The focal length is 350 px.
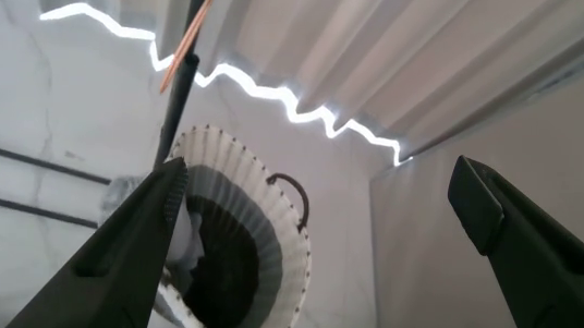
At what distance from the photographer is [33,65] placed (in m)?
1.173

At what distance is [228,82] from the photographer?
1501mm

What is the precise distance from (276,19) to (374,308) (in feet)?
3.729

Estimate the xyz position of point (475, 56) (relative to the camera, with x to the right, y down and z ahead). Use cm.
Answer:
(64.6, -37.8, 122.7)

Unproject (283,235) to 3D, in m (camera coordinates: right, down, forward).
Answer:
(-0.019, 0.183, 0.885)

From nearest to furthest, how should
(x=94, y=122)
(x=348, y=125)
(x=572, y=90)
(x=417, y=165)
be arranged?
1. (x=572, y=90)
2. (x=94, y=122)
3. (x=417, y=165)
4. (x=348, y=125)

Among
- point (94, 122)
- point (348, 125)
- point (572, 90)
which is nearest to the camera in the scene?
point (572, 90)

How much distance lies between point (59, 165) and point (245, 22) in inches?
30.44

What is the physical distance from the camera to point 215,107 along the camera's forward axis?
142.1cm

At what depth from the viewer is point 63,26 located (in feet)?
4.214

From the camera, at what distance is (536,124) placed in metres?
1.071

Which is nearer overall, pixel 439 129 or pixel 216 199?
pixel 216 199

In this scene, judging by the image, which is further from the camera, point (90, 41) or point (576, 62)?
point (90, 41)

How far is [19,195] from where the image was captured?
0.997 meters

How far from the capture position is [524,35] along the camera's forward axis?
3.707 ft

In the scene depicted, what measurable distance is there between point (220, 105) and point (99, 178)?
54.3 cm

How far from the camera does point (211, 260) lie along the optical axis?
105.8 cm

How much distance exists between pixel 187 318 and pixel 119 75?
3.272ft

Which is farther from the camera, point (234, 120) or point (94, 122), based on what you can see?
point (234, 120)

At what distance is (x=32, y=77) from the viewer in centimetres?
115.5

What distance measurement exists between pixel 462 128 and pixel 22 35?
5.464 feet

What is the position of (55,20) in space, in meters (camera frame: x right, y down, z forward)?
(-0.860, -0.523, 1.280)

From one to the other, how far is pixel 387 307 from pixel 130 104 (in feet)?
3.987
